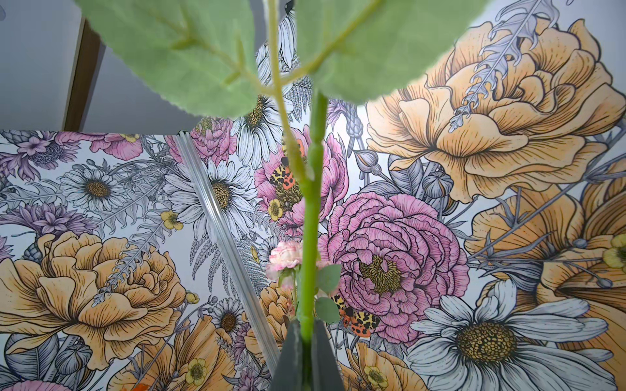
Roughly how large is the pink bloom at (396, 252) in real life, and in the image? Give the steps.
Physical span ~ 31.4 cm
Opposite edges: (346, 302), (437, 214)
Span in the image = sqrt((437 - 346)**2 + (302 - 214)**2) = 127 px
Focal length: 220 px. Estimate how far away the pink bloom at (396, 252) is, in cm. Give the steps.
Depth = focal length * physical span / span in the image = 220 * 31.4 / 127 = 54.4 cm
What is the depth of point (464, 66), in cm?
38.0
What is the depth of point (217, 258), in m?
0.76
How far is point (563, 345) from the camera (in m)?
0.38
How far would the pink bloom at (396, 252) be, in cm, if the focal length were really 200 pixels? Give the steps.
Depth = focal length * physical span / span in the image = 200 * 31.4 / 127 = 49.4 cm
